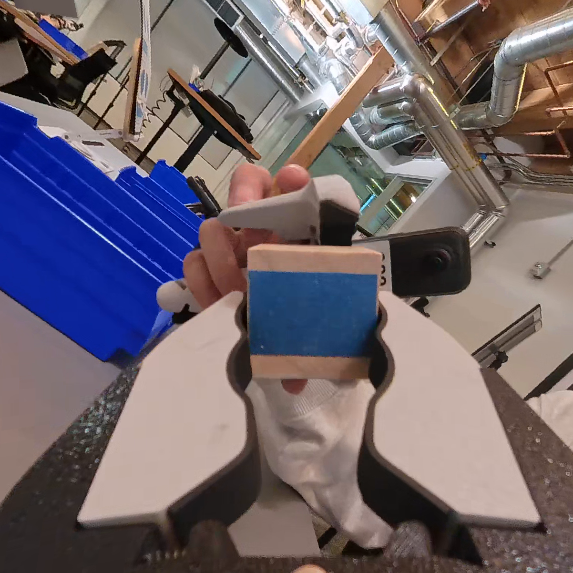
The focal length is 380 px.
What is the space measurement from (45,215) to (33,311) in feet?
0.293

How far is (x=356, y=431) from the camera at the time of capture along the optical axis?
334mm

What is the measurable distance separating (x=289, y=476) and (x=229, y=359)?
293mm

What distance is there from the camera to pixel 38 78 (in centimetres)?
375.7

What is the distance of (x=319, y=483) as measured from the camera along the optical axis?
1.118 ft

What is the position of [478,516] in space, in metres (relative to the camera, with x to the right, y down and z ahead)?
(0.031, 0.037, 0.055)

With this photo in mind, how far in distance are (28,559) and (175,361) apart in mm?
46

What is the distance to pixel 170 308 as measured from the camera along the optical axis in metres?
0.246

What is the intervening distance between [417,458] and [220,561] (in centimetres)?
3.7

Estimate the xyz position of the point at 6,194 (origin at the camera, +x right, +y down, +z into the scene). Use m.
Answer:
(-0.224, -0.071, 0.340)

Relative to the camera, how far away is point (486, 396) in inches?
3.09

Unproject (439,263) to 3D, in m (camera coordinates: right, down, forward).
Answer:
(0.102, -0.013, 0.249)

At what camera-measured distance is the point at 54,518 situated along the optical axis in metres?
0.060

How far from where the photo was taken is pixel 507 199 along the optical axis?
12.334 feet

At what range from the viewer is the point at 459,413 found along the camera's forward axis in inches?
2.92

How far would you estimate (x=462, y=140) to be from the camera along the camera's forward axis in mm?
3519
